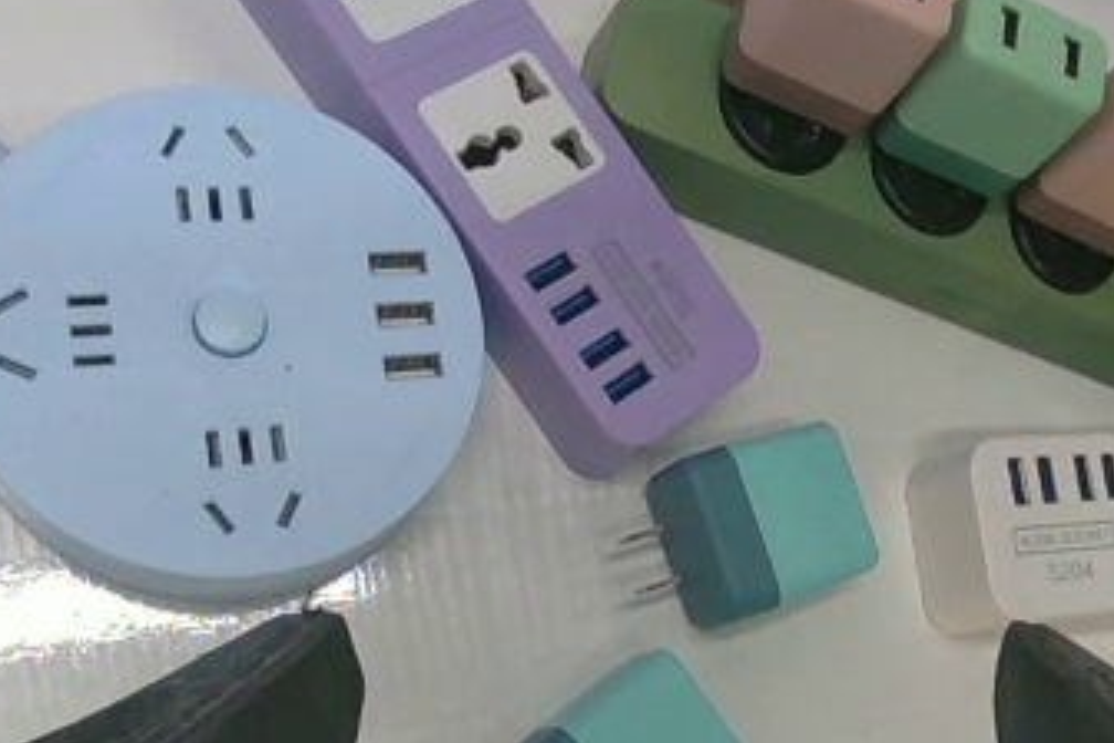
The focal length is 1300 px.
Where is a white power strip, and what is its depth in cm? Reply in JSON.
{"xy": [1072, 532], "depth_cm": 34.3}
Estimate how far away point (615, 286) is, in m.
0.31
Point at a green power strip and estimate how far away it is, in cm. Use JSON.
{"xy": [969, 267], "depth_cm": 35.2}
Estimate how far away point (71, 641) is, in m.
0.27
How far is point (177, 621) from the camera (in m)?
0.28
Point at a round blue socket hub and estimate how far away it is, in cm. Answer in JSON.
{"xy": [217, 333], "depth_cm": 26.8}
